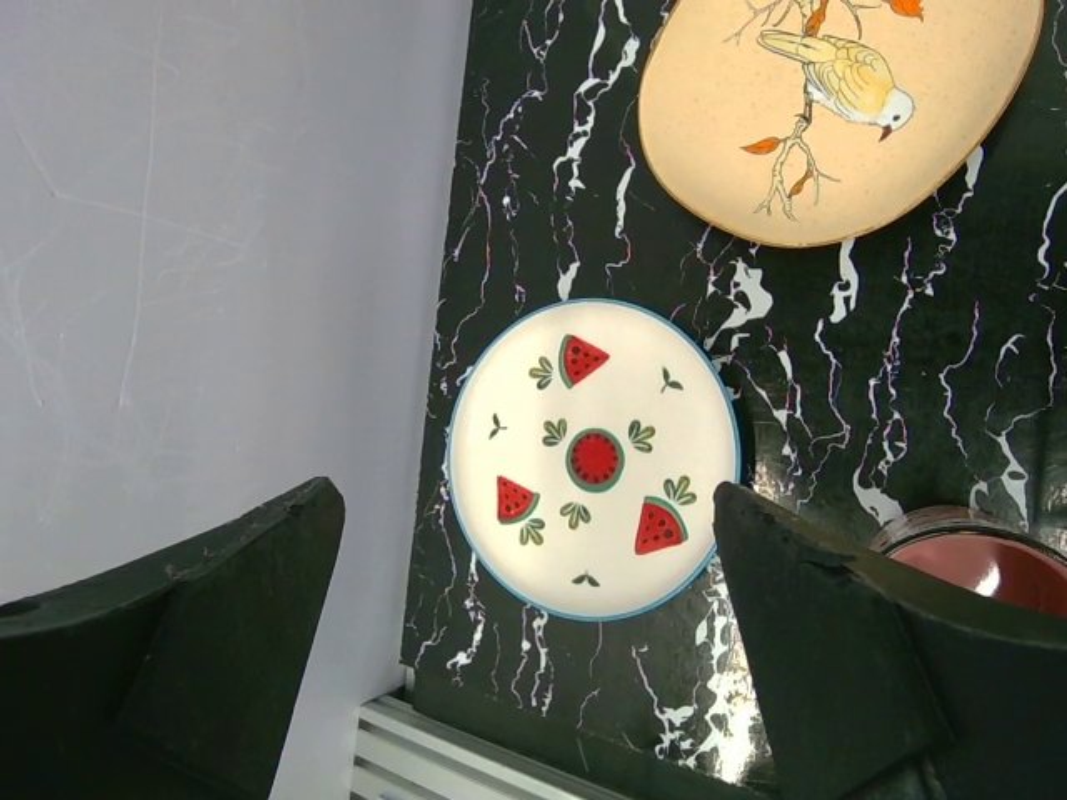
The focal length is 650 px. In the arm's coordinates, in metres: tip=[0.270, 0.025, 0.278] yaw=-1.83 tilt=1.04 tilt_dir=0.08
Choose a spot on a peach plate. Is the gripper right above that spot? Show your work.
Peach plate: at (834, 100)
Going straight down, the gripper lands at: (752, 473)
Gap right in the picture ≈ 0.051 m
Gap up in the picture ≈ 0.213 m
Picture right, in the arm's axes = (cos(yaw), sin(yaw)) = (cos(-1.83), sin(-1.83)) = (-0.256, -0.967)
Picture up, in the arm's axes = (-sin(yaw), cos(yaw)) = (0.967, -0.256)
Move = gap right × picture right + gap up × picture up = 0.051 × (-0.256, -0.967) + 0.213 × (0.967, -0.256) = (0.193, -0.104) m
New position = tip + move = (0.270, 0.025) + (0.193, -0.104) = (0.463, -0.079) m
Distance to move = √(0.193² + (-0.104)²) = 0.219 m
Lined up (within 0.02 m)? 0.219 ≥ 0.02, so no
